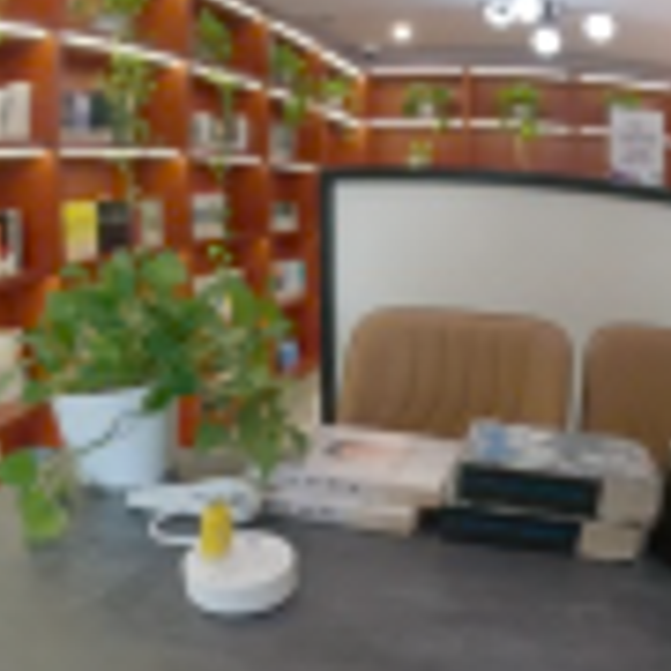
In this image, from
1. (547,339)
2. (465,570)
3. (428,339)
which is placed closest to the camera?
(465,570)

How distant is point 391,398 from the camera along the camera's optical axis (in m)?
1.18

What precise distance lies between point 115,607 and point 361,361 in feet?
2.49

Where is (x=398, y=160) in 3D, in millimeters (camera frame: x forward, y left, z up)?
(5116, -491, 1433)

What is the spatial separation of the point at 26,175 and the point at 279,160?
1974mm

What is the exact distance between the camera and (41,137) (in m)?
2.00

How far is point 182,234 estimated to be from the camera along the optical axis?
111.26 inches

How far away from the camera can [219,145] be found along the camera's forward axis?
10.645 feet

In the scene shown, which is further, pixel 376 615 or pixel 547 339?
pixel 547 339

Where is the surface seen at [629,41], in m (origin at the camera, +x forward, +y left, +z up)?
(3.600, -1.829, 2.046)

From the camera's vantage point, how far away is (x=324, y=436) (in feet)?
2.58

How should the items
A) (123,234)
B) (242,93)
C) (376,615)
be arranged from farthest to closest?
(242,93), (123,234), (376,615)

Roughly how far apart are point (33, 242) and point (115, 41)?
85.4 cm

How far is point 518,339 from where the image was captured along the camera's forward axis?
1119mm

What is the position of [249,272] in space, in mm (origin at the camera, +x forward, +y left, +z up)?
(3655, 475, 370)

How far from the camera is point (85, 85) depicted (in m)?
2.30

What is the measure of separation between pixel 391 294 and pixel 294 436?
107.6 centimetres

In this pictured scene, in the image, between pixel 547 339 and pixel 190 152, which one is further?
pixel 190 152

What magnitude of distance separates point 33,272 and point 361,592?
72.78 inches

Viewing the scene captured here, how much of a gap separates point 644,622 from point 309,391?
3.67 m

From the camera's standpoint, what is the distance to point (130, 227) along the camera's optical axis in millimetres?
2597

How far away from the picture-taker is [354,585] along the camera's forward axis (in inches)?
21.64

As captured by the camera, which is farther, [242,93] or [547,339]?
[242,93]
